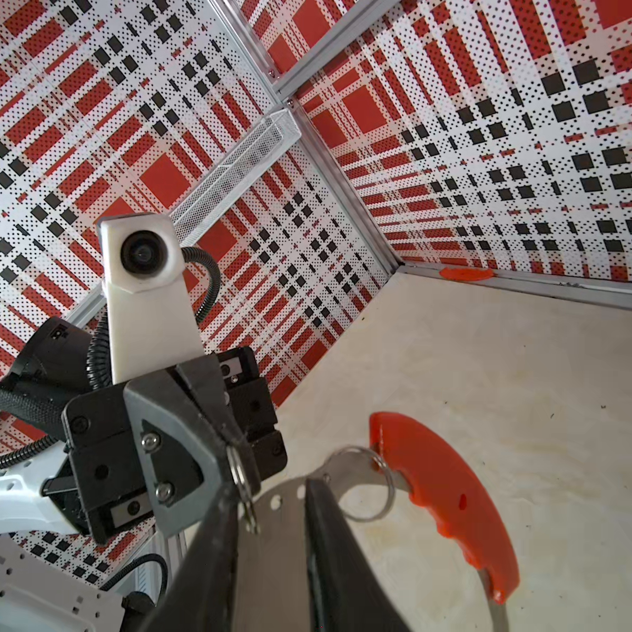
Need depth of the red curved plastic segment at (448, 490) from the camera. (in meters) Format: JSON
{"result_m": 0.139}
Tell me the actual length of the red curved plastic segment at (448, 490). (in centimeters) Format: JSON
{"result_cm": 8.2}
